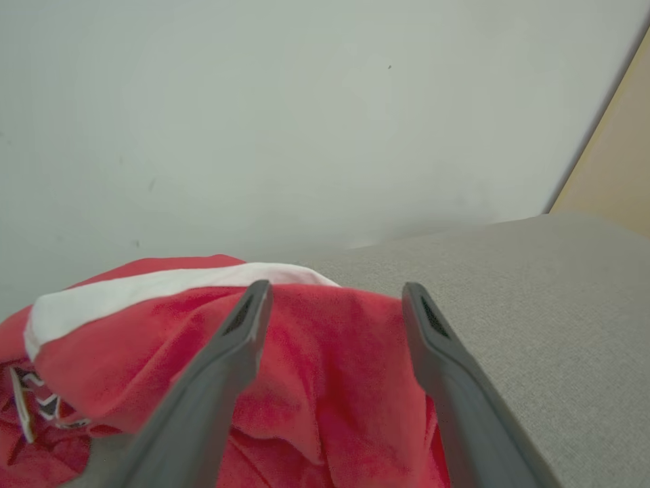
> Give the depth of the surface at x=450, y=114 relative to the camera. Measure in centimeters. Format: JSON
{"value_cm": 63.5}
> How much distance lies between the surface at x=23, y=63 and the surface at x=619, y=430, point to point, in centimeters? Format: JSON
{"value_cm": 61.2}
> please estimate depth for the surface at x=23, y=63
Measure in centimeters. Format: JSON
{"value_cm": 34.9}
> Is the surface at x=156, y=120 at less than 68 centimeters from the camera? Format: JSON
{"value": true}
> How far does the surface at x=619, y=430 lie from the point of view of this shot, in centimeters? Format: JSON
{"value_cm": 19.0}
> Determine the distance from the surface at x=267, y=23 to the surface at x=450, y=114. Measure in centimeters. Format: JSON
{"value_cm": 37.2}
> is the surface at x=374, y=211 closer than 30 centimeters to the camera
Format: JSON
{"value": false}
